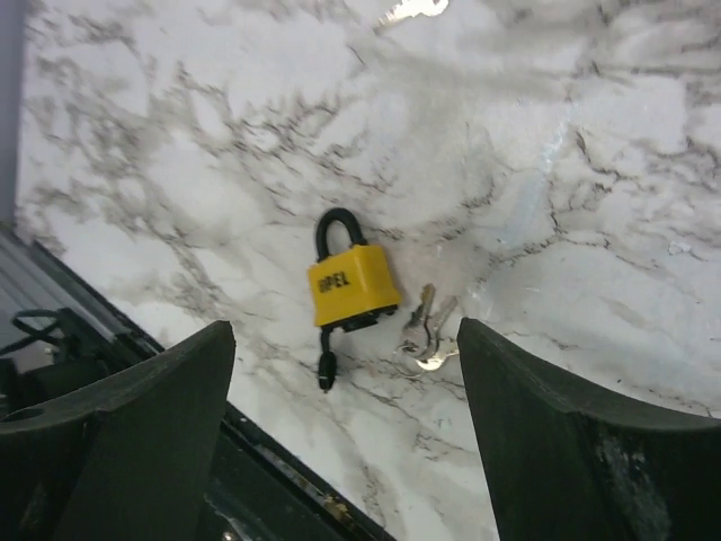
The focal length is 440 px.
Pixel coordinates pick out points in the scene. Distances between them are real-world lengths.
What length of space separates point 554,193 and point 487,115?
0.049 m

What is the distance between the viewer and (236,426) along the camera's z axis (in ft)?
1.102

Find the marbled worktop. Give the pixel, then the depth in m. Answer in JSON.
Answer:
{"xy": [586, 147], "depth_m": 0.188}

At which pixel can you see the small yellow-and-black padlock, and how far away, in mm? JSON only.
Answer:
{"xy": [353, 284], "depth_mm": 226}

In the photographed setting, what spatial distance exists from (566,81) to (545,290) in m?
0.092

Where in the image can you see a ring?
[426,334]

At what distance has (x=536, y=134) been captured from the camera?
0.650ft

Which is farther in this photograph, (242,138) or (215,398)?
(242,138)

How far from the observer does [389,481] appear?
264 mm

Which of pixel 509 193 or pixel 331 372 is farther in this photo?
pixel 331 372

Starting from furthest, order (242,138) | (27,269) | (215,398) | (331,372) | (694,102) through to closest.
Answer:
(27,269), (242,138), (331,372), (694,102), (215,398)

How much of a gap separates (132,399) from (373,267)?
0.155 meters

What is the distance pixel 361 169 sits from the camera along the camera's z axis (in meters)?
0.248

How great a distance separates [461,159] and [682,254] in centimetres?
10.2

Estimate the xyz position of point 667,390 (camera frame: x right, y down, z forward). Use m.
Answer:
(0.127, 0.049, 0.183)

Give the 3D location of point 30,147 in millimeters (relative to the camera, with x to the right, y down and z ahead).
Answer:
(-346, -131, 455)

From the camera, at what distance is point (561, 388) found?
86 mm

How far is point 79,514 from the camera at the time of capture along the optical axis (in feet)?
0.223

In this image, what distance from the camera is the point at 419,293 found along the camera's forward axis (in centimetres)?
23.8

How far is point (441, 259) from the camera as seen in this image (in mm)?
230
